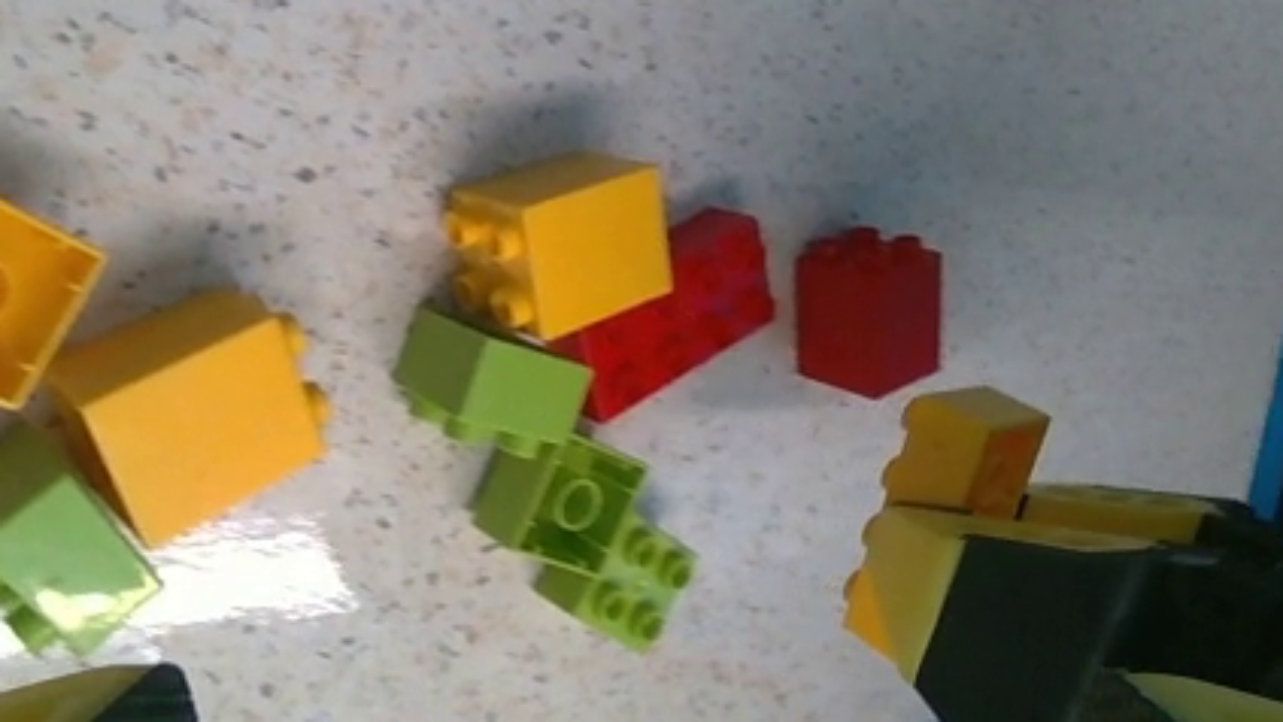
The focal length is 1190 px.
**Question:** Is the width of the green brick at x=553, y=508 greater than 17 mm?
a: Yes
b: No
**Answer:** a

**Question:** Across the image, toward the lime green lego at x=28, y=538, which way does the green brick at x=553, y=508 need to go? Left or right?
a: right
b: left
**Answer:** b

